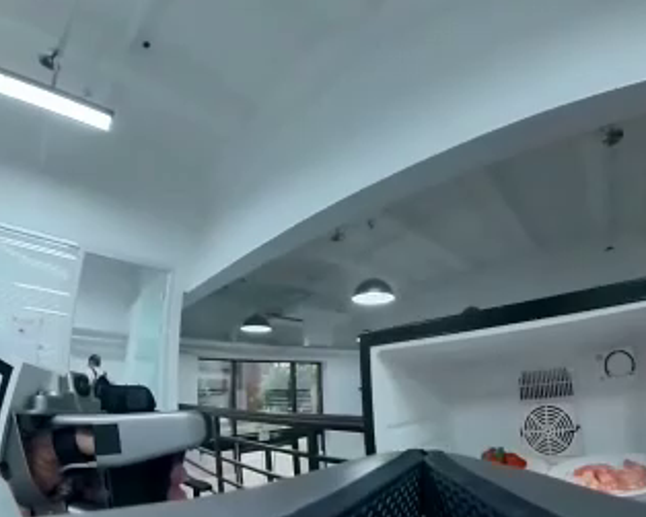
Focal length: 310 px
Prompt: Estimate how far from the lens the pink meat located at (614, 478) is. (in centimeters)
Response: 18 cm.

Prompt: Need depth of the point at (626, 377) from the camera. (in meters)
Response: It's 0.28 m away.

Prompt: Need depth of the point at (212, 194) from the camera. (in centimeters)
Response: Around 373 cm.

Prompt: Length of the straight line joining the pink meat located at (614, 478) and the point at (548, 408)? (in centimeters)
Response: They're about 18 cm apart.

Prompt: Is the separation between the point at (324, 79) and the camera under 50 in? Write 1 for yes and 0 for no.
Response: 0

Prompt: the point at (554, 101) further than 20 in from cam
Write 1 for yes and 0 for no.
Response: 1

